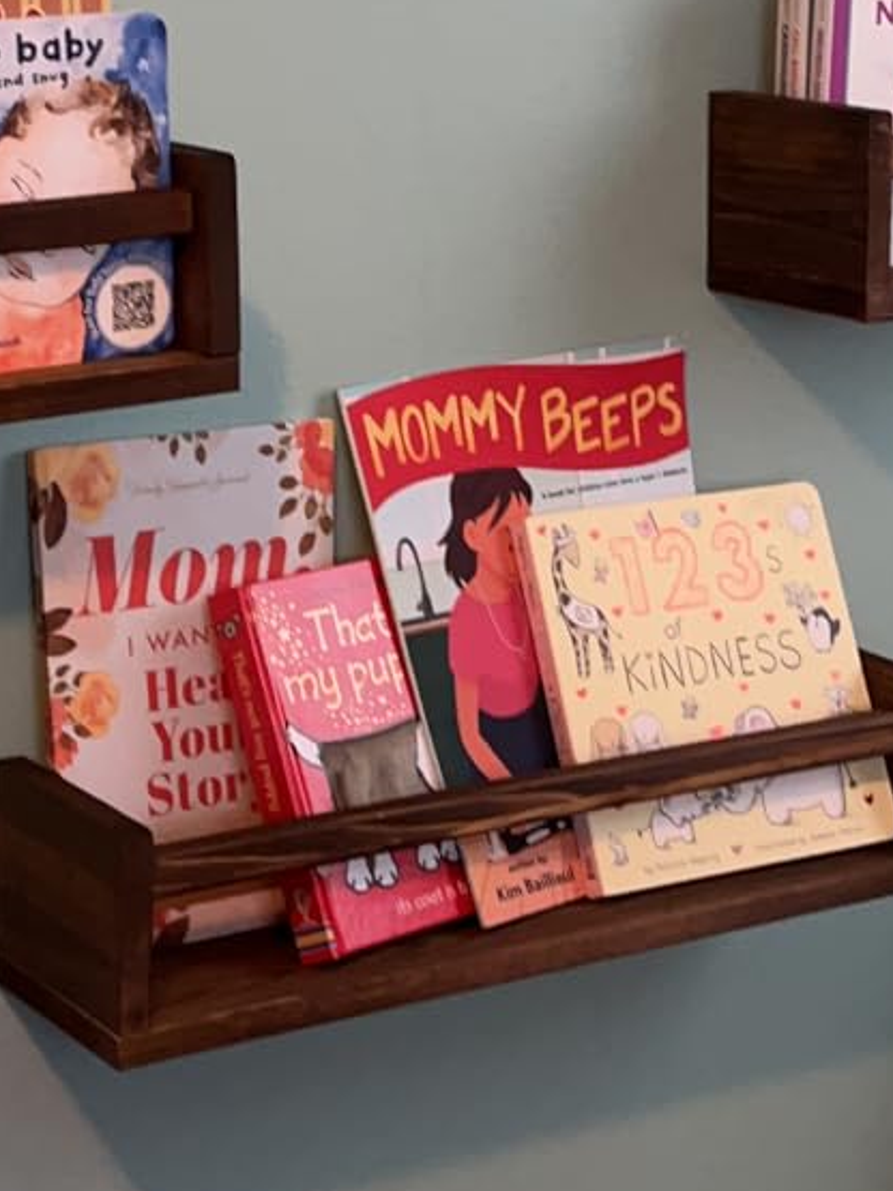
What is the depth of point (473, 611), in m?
1.692
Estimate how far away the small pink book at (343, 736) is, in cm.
158.4
